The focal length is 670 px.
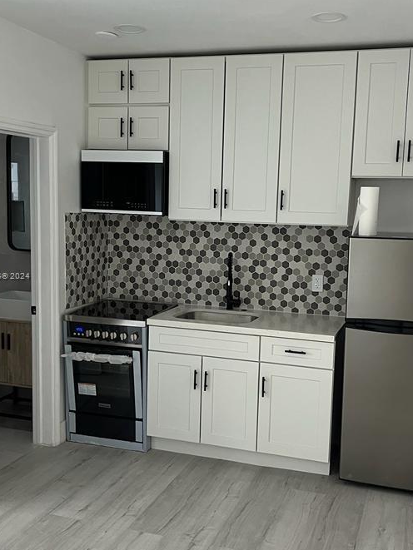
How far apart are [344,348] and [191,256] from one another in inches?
54.1

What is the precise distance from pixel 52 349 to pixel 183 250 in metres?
1.17

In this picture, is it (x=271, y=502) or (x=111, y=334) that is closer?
(x=271, y=502)

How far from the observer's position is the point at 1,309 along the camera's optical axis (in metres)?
4.86

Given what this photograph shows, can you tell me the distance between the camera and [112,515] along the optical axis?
3517mm

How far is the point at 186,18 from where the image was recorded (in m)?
3.50

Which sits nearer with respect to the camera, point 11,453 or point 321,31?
point 321,31

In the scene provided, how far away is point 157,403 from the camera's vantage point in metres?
4.32

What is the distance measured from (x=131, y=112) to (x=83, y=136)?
38 cm

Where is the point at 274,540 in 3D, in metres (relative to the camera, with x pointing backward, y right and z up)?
(-3.30, 0.34, -1.32)

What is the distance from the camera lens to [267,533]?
336 cm

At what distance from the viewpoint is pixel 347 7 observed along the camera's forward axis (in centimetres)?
322

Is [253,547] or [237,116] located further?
[237,116]

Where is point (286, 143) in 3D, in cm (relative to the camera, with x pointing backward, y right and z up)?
(-414, 49, 82)

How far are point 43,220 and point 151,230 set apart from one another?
89cm

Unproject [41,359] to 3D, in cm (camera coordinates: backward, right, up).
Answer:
(-442, -109, -56)

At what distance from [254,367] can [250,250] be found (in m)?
0.95

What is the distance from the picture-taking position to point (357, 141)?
3.97m

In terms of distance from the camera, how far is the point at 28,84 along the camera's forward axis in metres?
3.94

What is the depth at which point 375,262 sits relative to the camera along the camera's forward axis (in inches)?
146

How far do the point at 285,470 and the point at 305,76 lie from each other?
7.93 ft
